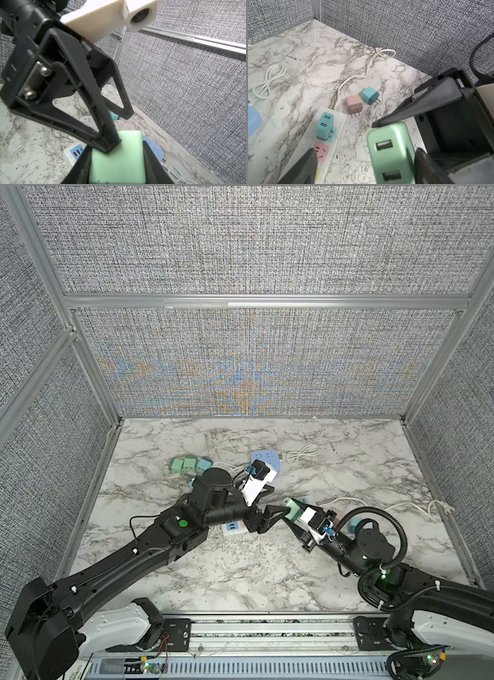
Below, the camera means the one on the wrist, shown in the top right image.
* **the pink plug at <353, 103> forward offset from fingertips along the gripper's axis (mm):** 252
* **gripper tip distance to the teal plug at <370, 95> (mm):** 326
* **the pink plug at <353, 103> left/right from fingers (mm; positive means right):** -26
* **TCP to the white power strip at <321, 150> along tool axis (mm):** 128
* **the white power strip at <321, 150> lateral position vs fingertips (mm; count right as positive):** -88
